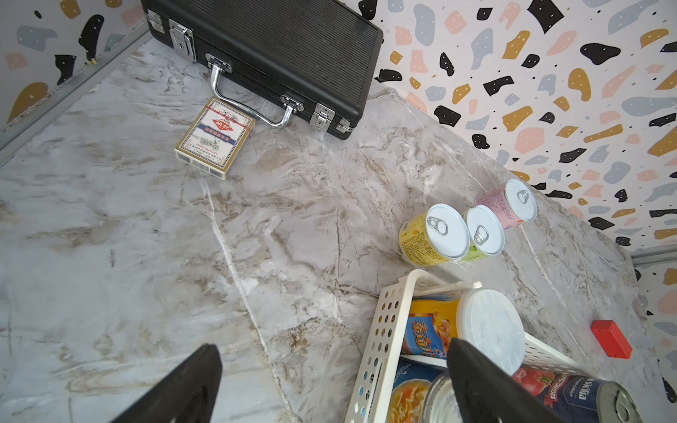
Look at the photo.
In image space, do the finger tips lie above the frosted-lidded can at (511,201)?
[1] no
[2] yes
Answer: 1
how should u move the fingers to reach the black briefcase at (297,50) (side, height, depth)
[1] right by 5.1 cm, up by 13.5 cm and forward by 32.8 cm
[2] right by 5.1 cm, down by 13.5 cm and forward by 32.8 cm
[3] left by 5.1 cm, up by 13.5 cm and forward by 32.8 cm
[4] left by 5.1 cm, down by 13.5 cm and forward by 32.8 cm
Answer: 3
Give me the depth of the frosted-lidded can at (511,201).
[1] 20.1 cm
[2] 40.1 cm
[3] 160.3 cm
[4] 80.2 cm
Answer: 2
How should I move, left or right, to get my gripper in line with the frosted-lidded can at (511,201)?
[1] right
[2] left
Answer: 1
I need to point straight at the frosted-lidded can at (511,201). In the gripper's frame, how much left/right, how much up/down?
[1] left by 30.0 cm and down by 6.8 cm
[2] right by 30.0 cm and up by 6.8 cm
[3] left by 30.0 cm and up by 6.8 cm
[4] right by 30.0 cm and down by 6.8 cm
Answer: 4
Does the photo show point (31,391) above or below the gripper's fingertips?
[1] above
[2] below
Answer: 2
